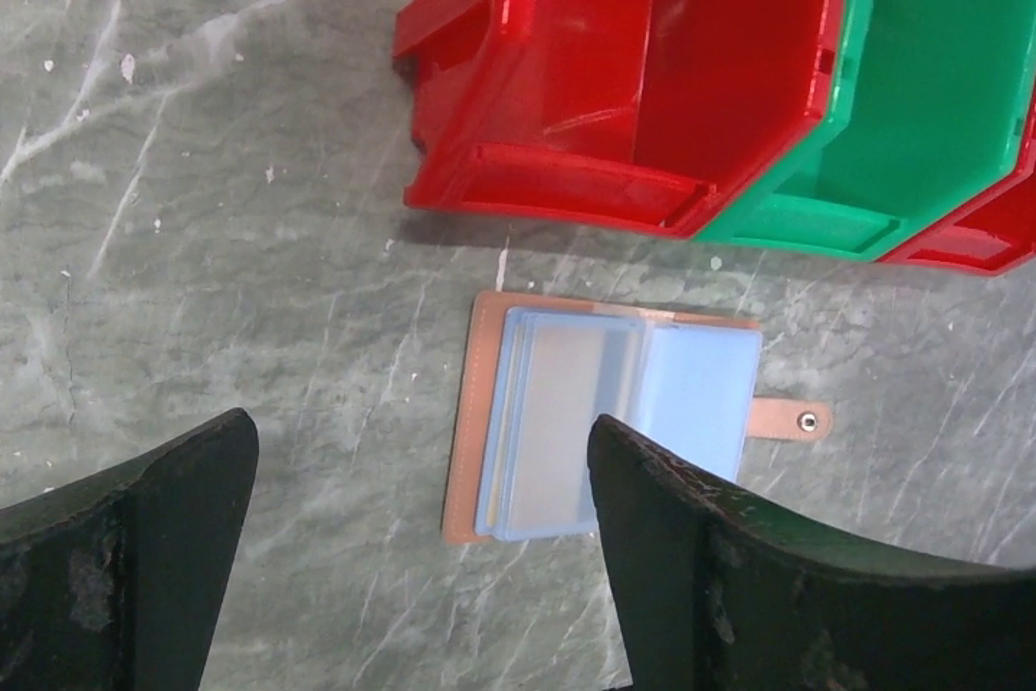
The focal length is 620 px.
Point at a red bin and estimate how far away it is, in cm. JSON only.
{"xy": [609, 108], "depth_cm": 25.1}
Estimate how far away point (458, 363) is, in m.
0.246
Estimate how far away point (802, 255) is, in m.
0.322
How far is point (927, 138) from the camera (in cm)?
26.7
